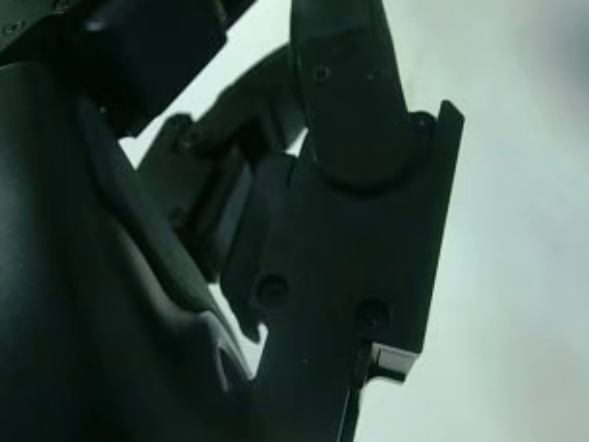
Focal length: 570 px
**Question:** What's the straight distance from the point at (460,332) over to the point at (572,427) (millimetres)?
**Answer:** 31 mm

**Question:** Work out which of the point at (460,332) and the point at (588,201) is closer to the camera.
**Answer:** The point at (588,201)

**Question:** How far is the point at (520,325) away from the point at (516,41) (millimetres)?
**Answer:** 63 mm

**Question:** Is the point at (520,325) or is the point at (588,176) the farther one from the camera?
**Answer:** The point at (520,325)

